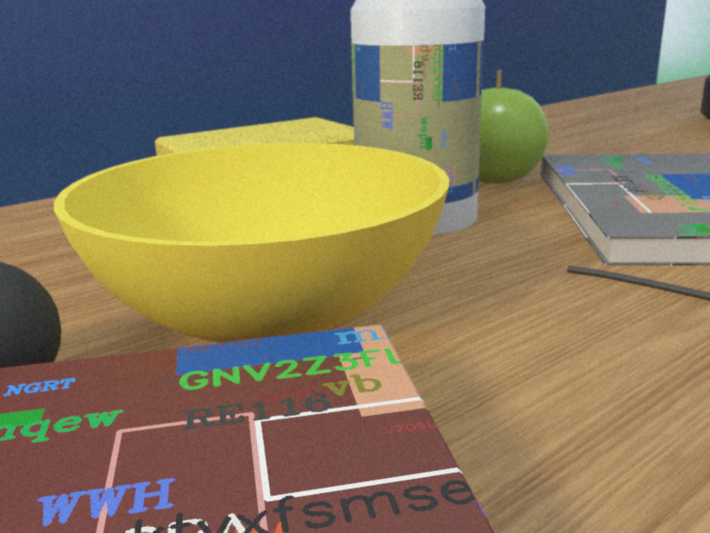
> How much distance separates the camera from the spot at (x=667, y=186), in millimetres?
I'd say 358 mm.
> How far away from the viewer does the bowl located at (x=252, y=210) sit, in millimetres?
303 mm from the camera.
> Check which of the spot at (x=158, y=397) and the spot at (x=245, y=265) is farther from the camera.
My answer is the spot at (x=245, y=265).
